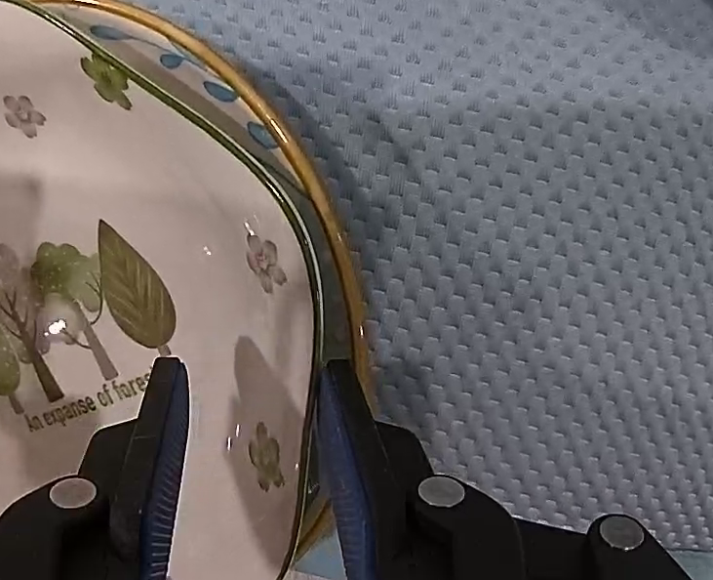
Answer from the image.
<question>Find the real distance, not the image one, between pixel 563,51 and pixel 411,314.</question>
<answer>Close to 8.5 centimetres.</answer>
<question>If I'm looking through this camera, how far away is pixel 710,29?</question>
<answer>Maybe 14.3 centimetres.</answer>
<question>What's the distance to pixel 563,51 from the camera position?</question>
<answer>Approximately 14.9 centimetres.</answer>
